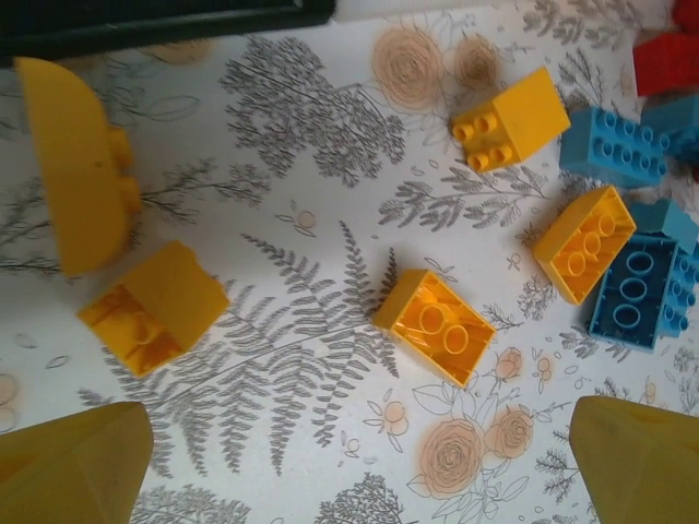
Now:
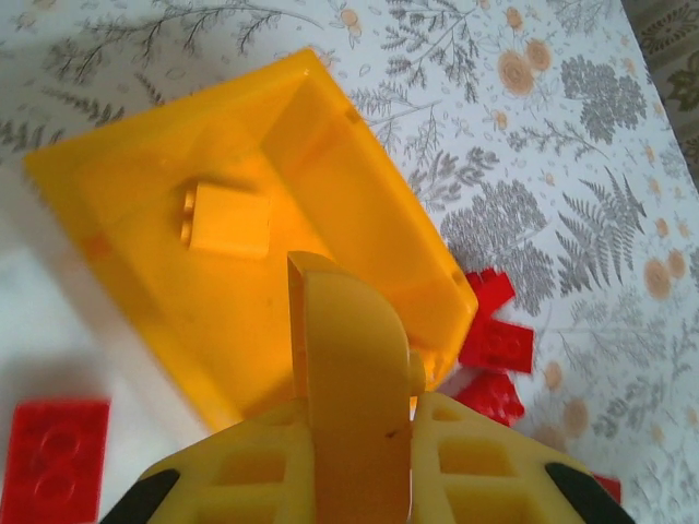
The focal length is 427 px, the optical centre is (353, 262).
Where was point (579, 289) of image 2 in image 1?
out of view
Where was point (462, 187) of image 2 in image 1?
out of view
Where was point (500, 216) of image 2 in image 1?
out of view
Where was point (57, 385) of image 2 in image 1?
out of view
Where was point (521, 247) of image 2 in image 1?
out of view
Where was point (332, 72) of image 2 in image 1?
out of view
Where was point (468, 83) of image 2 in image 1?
out of view
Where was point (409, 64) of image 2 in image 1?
out of view
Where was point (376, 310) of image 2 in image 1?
moved
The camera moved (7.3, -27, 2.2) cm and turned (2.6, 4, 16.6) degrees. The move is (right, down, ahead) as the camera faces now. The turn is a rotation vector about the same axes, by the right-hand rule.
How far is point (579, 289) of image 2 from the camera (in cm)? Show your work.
In image 1: out of view, so can't triangulate
Estimated depth ≈ 35.3 cm
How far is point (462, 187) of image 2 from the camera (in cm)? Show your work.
In image 1: out of view, so can't triangulate
Estimated depth ≈ 31.3 cm
